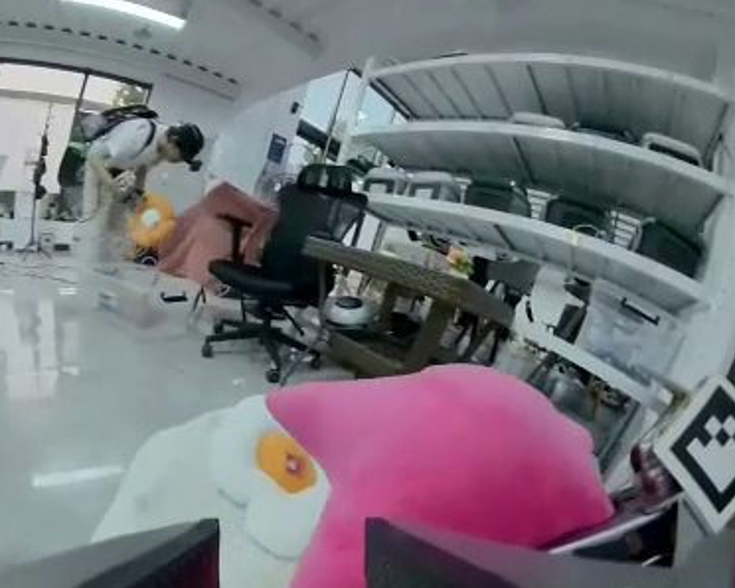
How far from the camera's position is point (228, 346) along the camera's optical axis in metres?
1.535

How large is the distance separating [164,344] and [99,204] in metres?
1.070

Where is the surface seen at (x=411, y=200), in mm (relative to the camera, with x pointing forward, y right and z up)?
(1613, 233, 486)

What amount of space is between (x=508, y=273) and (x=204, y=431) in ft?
6.311

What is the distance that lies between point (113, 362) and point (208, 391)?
45.5cm

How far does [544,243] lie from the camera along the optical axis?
1429mm

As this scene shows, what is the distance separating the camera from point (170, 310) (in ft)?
4.345

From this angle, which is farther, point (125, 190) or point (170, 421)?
point (125, 190)

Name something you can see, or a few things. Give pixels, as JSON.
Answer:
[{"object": "pink star pillow", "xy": [443, 462]}]

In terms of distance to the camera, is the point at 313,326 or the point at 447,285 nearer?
the point at 447,285

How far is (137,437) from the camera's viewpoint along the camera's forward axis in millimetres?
618

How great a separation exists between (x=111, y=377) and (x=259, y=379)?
652 millimetres

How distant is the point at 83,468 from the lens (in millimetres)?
426

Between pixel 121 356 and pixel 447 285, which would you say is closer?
pixel 447 285

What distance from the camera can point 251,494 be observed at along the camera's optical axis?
379 millimetres

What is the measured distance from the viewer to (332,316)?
1847 millimetres

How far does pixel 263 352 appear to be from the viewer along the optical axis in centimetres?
163.0

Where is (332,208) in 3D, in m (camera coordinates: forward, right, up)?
(1.744, -0.185, 0.495)
